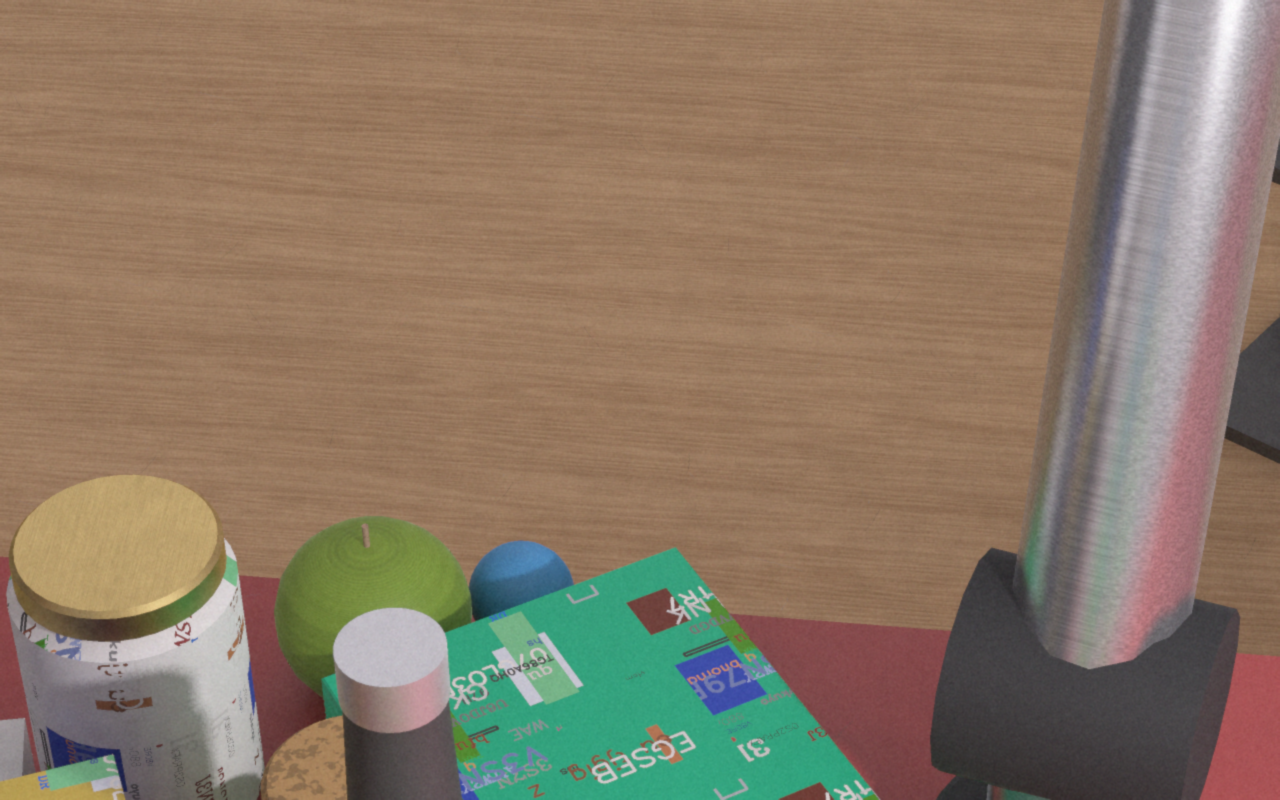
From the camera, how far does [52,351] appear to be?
269.5 cm

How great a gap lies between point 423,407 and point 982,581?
1602 mm

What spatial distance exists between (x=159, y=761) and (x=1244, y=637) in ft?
4.675

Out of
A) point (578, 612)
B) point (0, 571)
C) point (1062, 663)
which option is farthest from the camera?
point (0, 571)

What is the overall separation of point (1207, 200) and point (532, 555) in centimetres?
36.6

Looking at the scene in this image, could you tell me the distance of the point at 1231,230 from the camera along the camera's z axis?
0.970 m

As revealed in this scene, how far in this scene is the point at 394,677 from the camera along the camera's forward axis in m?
0.809

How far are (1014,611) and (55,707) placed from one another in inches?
13.63

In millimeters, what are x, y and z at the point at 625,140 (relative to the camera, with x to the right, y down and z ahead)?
(-14, -245, 2928)

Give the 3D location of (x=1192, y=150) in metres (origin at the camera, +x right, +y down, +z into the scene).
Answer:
(0.170, -0.077, 0.955)

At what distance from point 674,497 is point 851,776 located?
1426mm

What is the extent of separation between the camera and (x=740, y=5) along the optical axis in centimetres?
310.7

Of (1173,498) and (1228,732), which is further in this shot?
(1228,732)

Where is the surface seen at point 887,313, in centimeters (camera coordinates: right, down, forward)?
(21.7, -7.6, 271.7)

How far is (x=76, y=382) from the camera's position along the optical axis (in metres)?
2.662

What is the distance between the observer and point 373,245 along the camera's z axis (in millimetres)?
2807

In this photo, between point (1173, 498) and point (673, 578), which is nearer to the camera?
point (1173, 498)

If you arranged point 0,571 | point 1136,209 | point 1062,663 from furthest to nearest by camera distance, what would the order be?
point 0,571 → point 1062,663 → point 1136,209

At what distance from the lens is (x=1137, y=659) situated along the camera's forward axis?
3.376ft

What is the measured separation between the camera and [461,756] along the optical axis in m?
1.121

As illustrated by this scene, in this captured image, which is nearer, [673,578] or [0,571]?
[673,578]

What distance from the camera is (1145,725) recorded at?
102.3cm

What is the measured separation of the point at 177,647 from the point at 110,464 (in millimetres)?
1507
